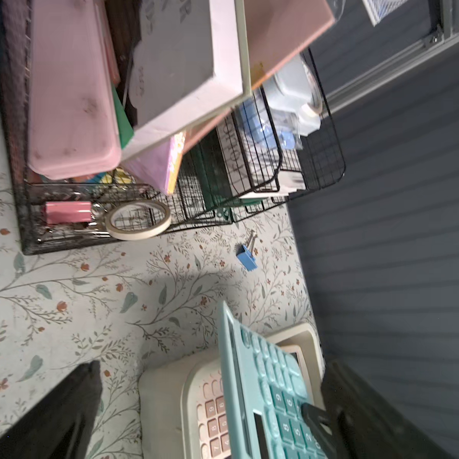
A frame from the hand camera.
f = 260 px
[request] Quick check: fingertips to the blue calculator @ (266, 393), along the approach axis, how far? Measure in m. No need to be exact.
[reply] ~0.07 m
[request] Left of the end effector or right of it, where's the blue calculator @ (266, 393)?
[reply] right
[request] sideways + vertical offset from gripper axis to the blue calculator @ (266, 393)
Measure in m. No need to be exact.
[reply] right 0.05 m, down 0.12 m
